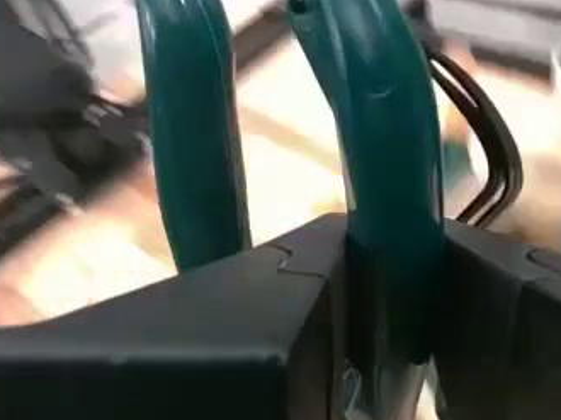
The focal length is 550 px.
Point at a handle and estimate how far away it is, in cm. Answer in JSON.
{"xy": [189, 65], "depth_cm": 9.0}
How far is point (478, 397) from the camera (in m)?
0.075
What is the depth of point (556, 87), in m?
0.503
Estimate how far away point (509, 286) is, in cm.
6.6
